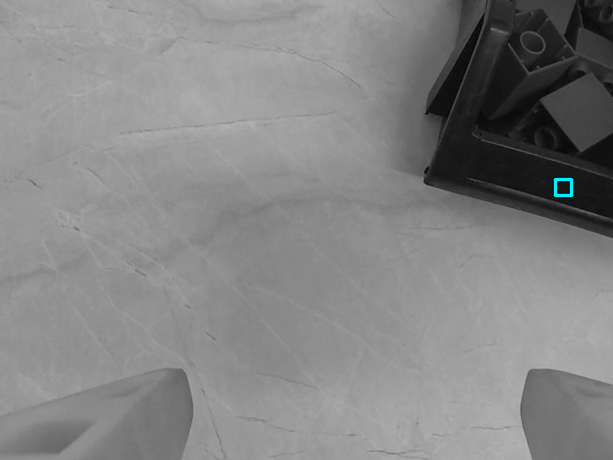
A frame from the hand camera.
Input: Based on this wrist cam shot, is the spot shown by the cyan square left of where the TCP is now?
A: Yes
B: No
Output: B
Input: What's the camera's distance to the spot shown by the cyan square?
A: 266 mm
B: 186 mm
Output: B
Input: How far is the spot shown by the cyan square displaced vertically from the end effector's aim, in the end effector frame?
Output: up: 6 mm
